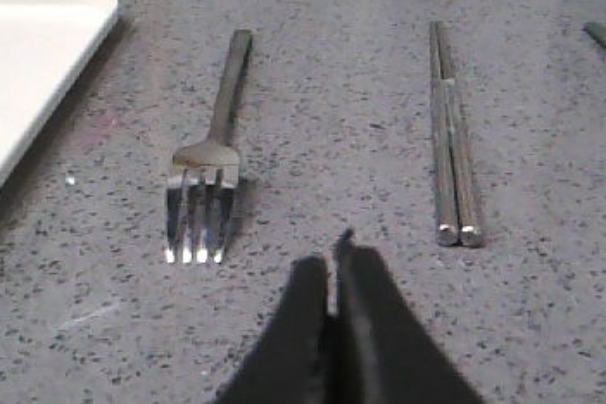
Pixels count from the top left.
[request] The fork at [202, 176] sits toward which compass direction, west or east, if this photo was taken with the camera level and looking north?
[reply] West.
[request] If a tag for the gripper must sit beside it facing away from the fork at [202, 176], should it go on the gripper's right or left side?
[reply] Right.
